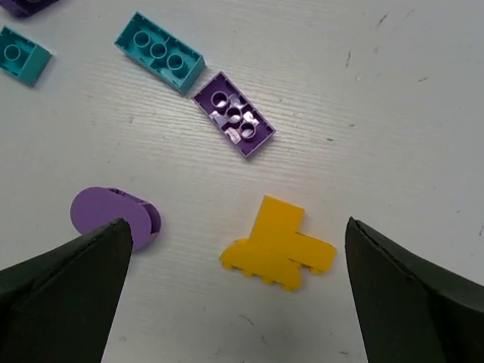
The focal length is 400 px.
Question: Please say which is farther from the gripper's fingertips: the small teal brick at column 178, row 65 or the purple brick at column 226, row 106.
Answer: the small teal brick

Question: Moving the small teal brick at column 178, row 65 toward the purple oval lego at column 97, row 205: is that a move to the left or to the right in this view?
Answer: left

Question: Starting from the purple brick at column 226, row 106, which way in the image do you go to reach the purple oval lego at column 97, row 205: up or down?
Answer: down

